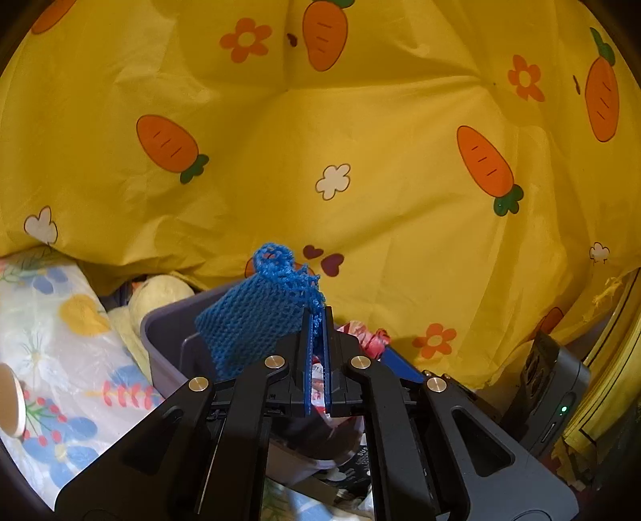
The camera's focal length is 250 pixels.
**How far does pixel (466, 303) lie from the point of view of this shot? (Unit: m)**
0.371 metres

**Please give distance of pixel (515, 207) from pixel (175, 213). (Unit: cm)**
61.1 centimetres

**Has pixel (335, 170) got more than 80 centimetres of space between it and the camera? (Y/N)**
N

